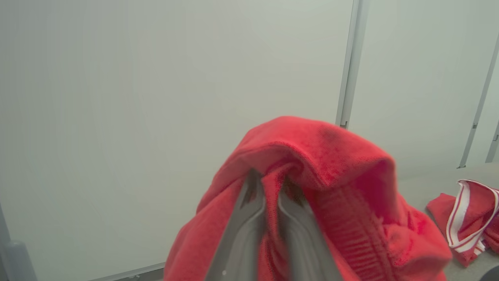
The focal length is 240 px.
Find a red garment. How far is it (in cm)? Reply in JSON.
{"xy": [387, 244], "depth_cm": 9.0}
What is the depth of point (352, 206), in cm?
8.5
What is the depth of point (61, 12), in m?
0.448
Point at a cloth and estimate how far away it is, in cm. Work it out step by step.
Location: (481, 221)
Edges: (470, 180), (485, 248)
Size in the image = √((485 − 470)² + (248 − 180)²) = 70 px
Actual size ≈ 12.9 cm
Depth = focal length × actual size / size in the image = 240 × 12.9 / 70 = 44.2 cm
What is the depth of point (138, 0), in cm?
50.7
